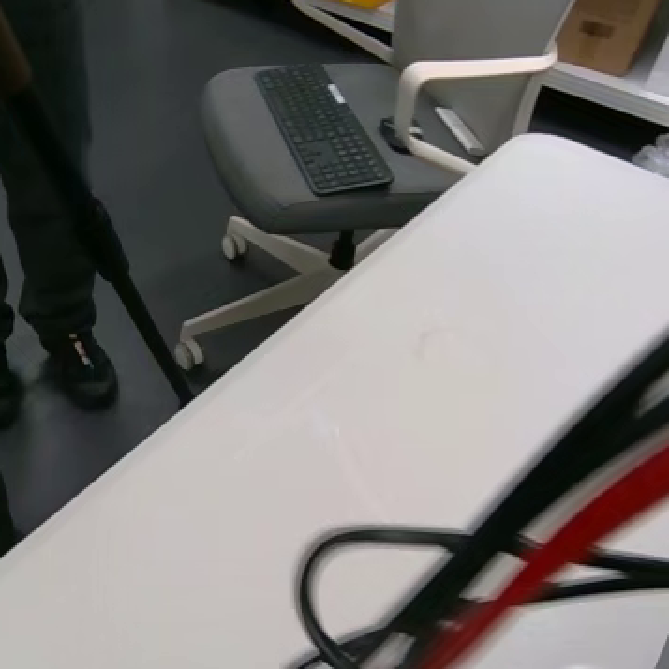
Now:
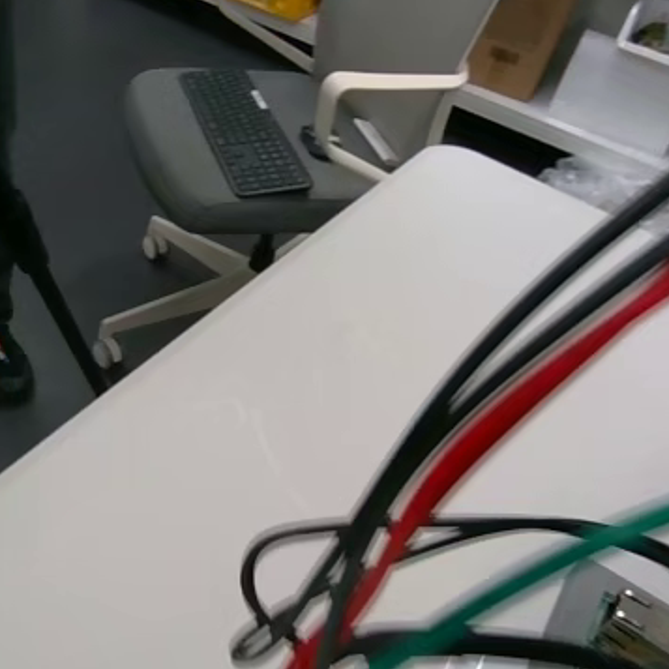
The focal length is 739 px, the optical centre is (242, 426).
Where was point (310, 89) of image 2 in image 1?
[389, 79]
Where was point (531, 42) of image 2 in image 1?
[625, 12]
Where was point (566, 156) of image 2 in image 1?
[667, 131]
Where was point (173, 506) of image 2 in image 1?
[254, 523]
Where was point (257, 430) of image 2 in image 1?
[339, 442]
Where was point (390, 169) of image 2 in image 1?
[476, 160]
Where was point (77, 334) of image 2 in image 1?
[159, 339]
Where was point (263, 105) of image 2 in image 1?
[340, 100]
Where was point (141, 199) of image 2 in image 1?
[219, 200]
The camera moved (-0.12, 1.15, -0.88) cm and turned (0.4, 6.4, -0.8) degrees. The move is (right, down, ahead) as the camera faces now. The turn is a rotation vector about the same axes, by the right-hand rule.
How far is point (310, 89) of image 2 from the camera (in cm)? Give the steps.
Match in image 1: (389, 79)
Lens distortion: small
With the camera's turn undone = (389, 79) rotated by (-0.4, -6.4, 0.8) degrees = (309, 92)
Shift in y = 92 − 89 = 3 px, too small to triangulate
Estimated depth ≈ 136.9 cm
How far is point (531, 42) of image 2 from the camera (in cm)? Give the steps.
Match in image 1: (625, 12)
Lens distortion: too large to triangulate
Estimated depth ≈ 222.8 cm
